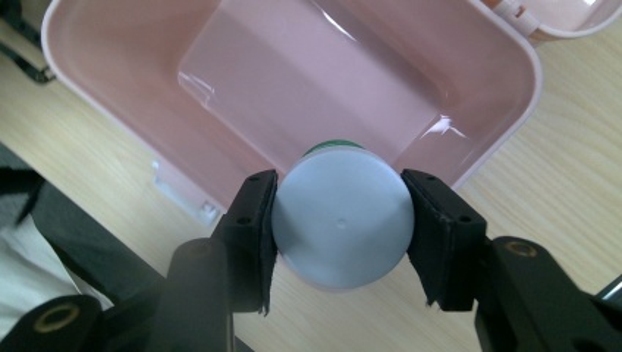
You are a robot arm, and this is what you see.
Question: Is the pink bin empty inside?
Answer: Yes, it looks empty.

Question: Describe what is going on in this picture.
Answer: Two black gripper fingers hold a round, pale-topped object at the edge of an empty pink bin on a light wood-patterned surface.

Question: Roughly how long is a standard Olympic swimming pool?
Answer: A standard Olympic swimming pool is 50 metres long.

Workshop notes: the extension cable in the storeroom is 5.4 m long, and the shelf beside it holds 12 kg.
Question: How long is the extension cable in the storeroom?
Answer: The extension cable is 5.4 m long.

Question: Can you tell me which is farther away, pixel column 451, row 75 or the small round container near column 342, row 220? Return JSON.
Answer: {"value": "pixel column 451, row 75"}

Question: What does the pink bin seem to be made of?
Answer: Shiny plastic

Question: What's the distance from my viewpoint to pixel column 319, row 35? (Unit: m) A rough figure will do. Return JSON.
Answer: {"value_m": 0.27}

